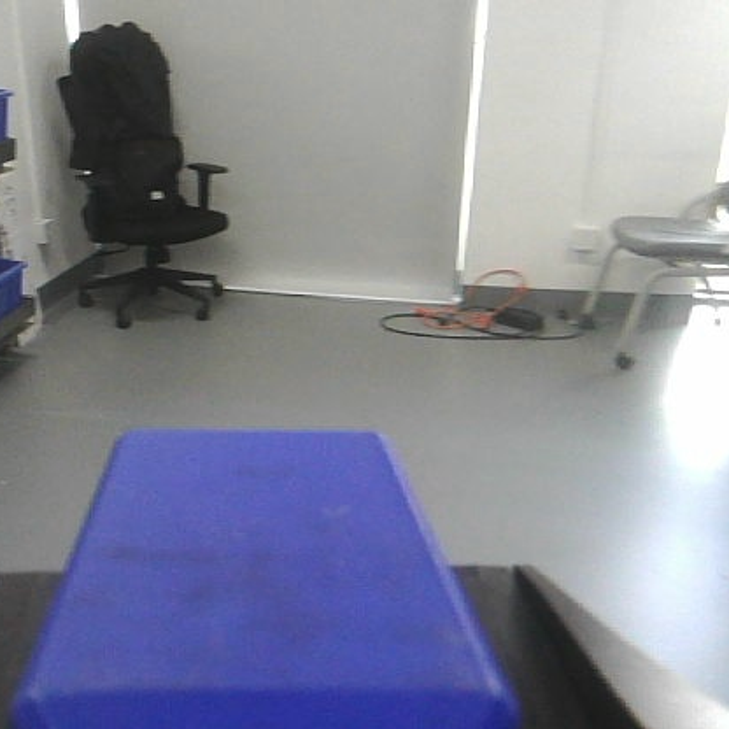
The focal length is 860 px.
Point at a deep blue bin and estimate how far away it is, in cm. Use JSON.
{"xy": [261, 665], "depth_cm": 7.5}
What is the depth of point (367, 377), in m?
2.854
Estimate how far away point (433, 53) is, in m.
3.279
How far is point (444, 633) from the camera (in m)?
0.078
